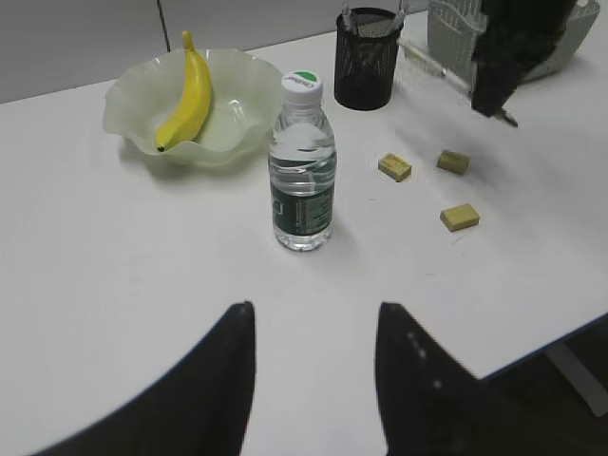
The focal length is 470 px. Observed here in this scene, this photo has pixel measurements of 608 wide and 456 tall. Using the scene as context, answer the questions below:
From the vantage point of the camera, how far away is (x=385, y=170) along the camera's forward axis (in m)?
0.52

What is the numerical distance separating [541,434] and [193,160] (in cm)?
47.9

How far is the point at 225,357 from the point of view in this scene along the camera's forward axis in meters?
0.09

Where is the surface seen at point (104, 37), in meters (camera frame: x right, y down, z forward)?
(-0.265, -0.228, 0.622)

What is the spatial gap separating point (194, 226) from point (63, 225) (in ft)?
0.43

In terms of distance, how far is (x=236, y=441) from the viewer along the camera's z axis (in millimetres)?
97

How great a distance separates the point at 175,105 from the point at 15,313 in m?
0.31

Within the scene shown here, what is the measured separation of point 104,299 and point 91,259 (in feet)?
0.16

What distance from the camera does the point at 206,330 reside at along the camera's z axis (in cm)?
39.3

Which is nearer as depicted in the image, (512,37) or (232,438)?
(232,438)

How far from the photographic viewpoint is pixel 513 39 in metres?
0.37

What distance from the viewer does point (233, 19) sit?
2.242 feet

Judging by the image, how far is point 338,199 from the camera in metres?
0.50

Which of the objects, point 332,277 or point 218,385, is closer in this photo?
point 218,385

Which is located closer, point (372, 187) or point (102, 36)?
point (372, 187)

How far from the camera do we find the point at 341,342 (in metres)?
0.39

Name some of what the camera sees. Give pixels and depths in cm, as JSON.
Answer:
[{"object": "pen holder", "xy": [369, 59], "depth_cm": 56.1}]

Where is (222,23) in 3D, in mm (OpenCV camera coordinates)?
(-118, -271, 681)
